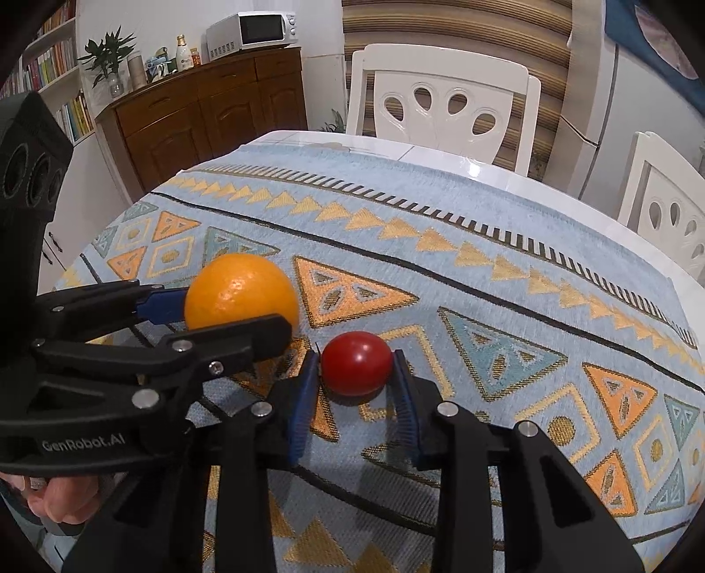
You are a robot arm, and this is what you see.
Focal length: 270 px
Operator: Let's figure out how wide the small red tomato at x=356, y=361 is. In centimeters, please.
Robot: Close to 3.0 centimeters.
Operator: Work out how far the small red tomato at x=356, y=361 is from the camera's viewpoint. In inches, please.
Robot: That's 4.2 inches.
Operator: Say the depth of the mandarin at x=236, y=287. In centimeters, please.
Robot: Around 10.4 centimeters.
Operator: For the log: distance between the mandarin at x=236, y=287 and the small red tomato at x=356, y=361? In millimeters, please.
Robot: About 57 millimeters.
